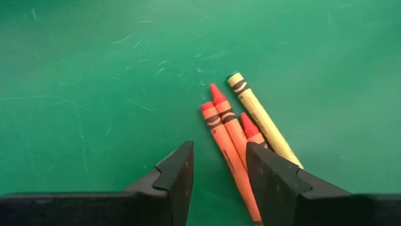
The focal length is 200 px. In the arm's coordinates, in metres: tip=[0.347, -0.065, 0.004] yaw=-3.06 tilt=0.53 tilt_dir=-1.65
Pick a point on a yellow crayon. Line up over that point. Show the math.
Yellow crayon: at (260, 116)
Spot straight below the gripper: (219, 150)
Gap right in the picture: about 0.024 m
Gap up in the picture: about 0.019 m
Picture right, in the arm's axes = (cos(yaw), sin(yaw)) = (cos(-3.06), sin(-3.06)) = (-0.997, -0.082)
Picture up, in the arm's axes = (-sin(yaw), cos(yaw)) = (0.082, -0.997)
Move = gap right * picture right + gap up * picture up = 0.024 * (-0.997, -0.082) + 0.019 * (0.082, -0.997) = (-0.022, -0.021) m
Target = tip + move = (0.347, -0.065) + (-0.022, -0.021) = (0.325, -0.086) m
Distance to move = sqrt((-0.022)^2 + (-0.021)^2) = 0.030 m
Lined up to begin with (within 0.02 m)? 0.030 >= 0.02, so no
